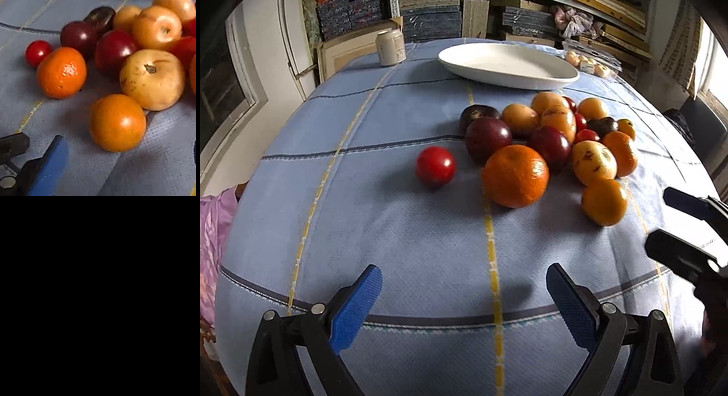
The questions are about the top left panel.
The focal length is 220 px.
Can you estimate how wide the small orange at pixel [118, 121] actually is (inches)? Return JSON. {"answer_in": 1.5}
